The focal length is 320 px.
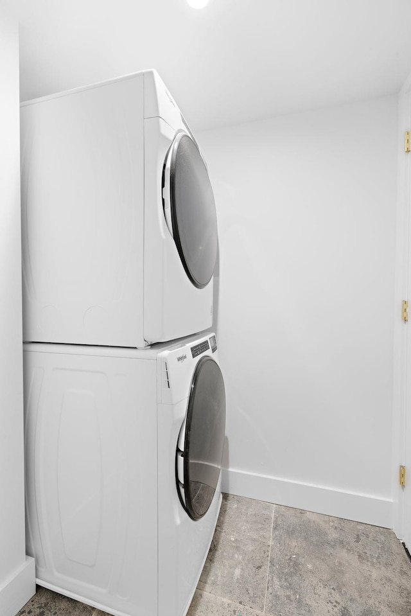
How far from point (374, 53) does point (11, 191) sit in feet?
5.59

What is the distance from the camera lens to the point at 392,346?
69.9 inches

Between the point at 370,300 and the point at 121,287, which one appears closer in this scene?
the point at 121,287

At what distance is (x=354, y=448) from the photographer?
6.04ft

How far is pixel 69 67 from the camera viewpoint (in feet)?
5.15

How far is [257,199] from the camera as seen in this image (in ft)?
6.61

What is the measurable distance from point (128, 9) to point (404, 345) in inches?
77.6

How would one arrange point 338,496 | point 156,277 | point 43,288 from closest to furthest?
point 156,277
point 43,288
point 338,496

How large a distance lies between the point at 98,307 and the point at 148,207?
15.9 inches

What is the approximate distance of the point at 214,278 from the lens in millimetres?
2121

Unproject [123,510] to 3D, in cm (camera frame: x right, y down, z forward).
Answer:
(-29, 73, 115)

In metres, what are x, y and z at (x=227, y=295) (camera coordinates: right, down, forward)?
(0.14, -0.08, 2.10)

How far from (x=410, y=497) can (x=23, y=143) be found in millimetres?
2388

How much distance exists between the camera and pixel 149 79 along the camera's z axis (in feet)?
3.59

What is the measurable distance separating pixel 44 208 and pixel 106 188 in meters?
0.31

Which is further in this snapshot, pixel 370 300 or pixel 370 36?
pixel 370 300

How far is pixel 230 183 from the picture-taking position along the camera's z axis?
2.07 meters

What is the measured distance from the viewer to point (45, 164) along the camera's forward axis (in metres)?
1.27

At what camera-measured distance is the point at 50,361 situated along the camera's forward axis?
1.27 m

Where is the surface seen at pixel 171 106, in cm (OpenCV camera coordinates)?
(-13, -76, 121)

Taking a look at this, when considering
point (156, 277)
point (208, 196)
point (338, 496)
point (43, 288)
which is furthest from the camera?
point (338, 496)

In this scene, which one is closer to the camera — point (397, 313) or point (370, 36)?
point (370, 36)

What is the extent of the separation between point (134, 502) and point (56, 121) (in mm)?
1444
